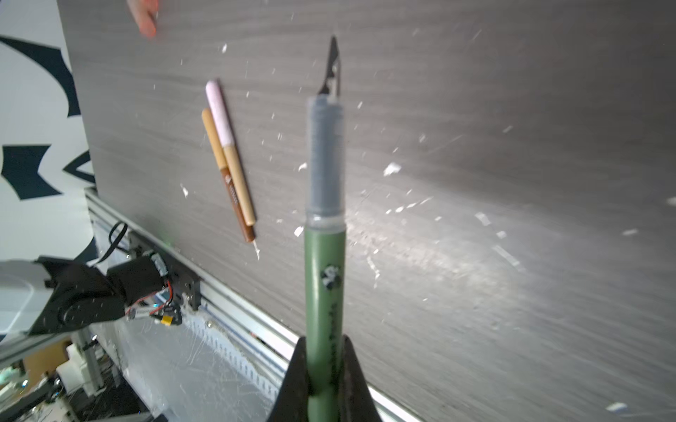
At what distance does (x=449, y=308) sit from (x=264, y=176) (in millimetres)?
195

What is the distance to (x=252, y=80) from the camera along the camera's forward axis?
0.218 m

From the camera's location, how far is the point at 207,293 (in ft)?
1.161

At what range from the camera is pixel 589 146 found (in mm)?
118

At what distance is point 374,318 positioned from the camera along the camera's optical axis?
21.0 cm

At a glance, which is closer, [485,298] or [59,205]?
[485,298]

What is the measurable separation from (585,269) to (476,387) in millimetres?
109

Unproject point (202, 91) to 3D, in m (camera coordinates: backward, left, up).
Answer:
(-0.257, 0.135, 0.123)

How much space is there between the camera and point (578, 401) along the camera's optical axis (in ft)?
0.478

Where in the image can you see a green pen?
(324, 277)

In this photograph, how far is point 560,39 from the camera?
115mm

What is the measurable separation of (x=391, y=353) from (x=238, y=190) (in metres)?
0.208

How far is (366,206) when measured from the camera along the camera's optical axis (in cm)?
18.9

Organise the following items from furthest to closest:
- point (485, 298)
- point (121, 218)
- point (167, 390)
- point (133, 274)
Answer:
point (167, 390)
point (121, 218)
point (133, 274)
point (485, 298)

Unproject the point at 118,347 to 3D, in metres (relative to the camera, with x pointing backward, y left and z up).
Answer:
(-0.706, 0.624, -0.378)

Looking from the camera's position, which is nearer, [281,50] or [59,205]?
[281,50]

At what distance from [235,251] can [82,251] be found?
0.534 meters

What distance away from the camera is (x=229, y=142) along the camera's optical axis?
0.791ft
